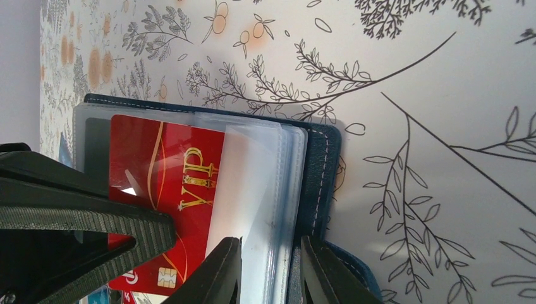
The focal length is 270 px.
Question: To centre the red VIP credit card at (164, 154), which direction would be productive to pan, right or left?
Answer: Left.

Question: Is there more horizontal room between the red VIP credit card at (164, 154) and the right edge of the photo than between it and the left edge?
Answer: Yes.

